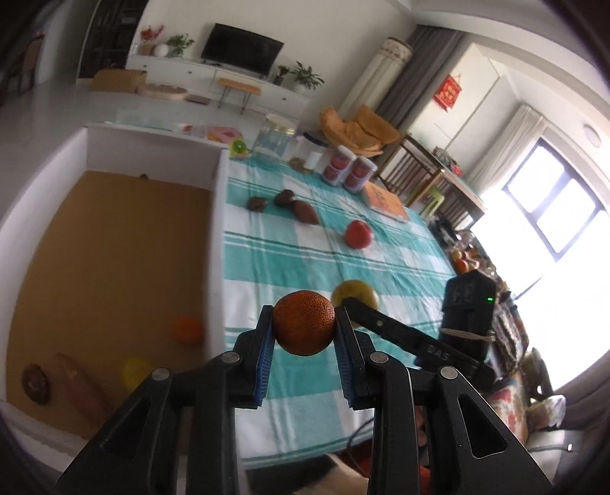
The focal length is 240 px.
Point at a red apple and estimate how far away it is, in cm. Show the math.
Location: (358, 234)
Edges: (352, 248), (365, 222)
Size in pixels = √((365 − 352)² + (248 − 222)²) = 29 px
Real size ≈ 6.6 cm
Distance = focal length × real size ÷ size in pixels = 240 × 6.6 ÷ 29 = 54.6 cm
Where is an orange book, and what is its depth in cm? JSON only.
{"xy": [380, 200], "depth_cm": 78.2}
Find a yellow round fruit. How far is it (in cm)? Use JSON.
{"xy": [136, 368], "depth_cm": 19.1}
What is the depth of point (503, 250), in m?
2.331
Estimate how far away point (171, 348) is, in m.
0.230
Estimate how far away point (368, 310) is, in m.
0.187
